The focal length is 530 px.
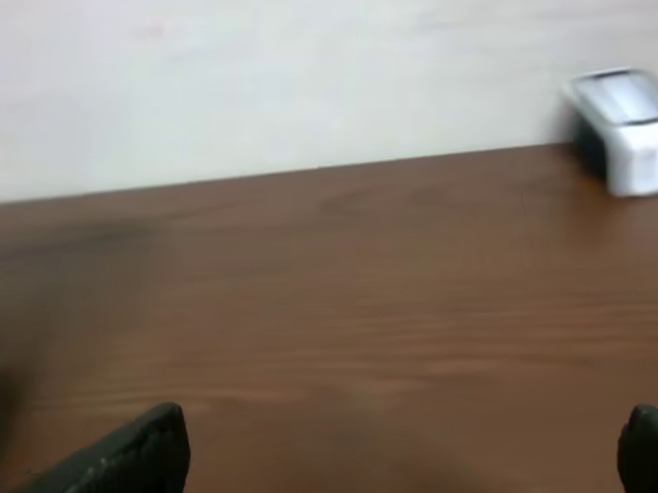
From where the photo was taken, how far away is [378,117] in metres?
0.58

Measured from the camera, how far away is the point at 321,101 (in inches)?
22.89

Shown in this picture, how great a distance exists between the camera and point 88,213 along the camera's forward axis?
0.60 metres

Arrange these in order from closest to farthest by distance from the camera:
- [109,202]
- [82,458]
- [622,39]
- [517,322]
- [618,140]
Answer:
[82,458] → [517,322] → [618,140] → [622,39] → [109,202]

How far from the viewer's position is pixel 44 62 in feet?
1.91

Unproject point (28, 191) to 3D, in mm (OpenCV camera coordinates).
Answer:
(-342, -64, 656)

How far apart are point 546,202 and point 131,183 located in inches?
18.19

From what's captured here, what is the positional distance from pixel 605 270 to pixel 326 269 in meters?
0.22

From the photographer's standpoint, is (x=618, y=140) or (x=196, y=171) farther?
(x=196, y=171)

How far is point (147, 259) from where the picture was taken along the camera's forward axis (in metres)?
0.50

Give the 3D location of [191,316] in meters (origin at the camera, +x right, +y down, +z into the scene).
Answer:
(-0.101, 0.052, 0.412)

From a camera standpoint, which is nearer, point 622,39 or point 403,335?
point 403,335

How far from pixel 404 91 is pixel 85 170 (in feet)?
1.22

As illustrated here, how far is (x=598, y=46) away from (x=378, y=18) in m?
0.24

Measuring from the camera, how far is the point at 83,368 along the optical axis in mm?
382

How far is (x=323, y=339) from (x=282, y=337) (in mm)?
29

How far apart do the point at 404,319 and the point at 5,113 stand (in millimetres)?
502

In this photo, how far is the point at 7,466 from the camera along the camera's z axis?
32.1 centimetres

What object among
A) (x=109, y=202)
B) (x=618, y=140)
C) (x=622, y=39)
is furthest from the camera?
(x=109, y=202)

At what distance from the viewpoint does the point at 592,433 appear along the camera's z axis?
0.874 feet

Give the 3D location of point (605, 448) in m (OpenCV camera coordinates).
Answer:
(0.143, 0.105, 0.258)

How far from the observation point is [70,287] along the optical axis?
476mm

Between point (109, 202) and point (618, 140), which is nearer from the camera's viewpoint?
point (618, 140)
